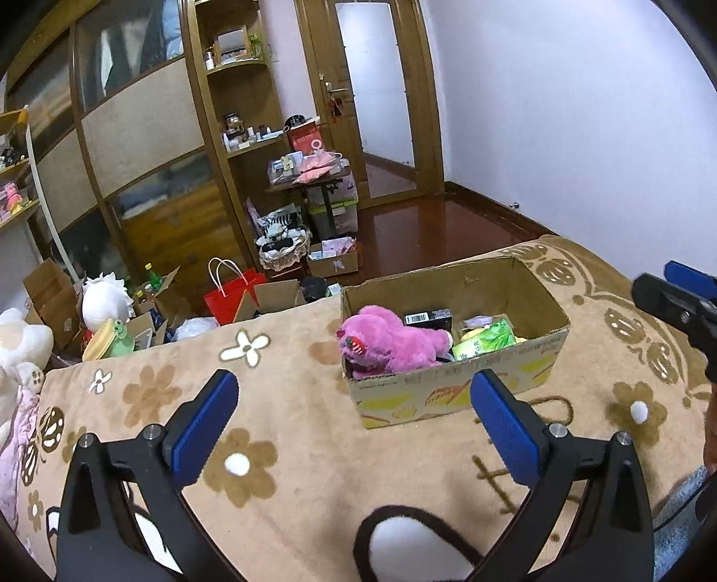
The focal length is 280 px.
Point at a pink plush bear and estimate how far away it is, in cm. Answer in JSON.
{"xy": [389, 343], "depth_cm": 24.3}
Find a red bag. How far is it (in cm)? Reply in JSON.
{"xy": [228, 296], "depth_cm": 86.1}
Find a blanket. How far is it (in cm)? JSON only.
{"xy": [278, 448], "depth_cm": 28.9}
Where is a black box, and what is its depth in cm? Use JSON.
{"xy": [427, 317], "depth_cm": 35.6}
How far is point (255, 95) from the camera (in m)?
1.09
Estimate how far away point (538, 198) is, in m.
1.24
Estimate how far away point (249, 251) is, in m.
1.30
